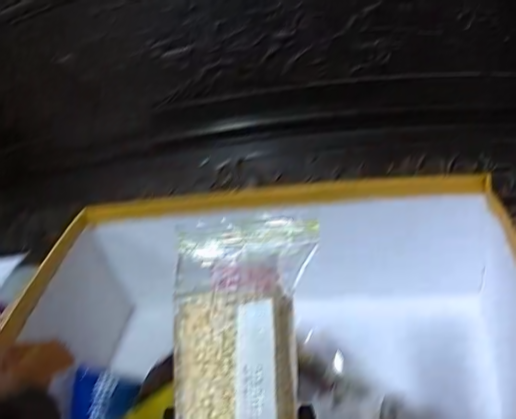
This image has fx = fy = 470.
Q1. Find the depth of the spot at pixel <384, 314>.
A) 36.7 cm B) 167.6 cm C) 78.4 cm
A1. A) 36.7 cm

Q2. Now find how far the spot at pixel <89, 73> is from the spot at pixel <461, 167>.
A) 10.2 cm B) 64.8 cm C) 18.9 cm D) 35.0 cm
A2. D) 35.0 cm

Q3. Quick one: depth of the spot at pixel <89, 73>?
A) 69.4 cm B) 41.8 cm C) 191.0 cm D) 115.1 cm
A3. B) 41.8 cm

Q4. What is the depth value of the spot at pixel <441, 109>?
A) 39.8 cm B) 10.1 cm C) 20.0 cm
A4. A) 39.8 cm

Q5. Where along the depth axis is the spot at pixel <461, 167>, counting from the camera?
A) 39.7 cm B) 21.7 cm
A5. A) 39.7 cm

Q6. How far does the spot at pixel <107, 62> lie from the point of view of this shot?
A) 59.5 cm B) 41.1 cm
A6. B) 41.1 cm

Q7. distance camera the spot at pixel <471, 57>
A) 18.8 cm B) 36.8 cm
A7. B) 36.8 cm

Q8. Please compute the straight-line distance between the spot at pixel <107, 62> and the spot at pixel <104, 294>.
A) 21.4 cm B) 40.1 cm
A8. A) 21.4 cm

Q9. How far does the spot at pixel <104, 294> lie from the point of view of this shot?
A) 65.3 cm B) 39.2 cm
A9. B) 39.2 cm

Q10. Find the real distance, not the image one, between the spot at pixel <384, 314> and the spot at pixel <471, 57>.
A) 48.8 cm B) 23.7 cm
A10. B) 23.7 cm

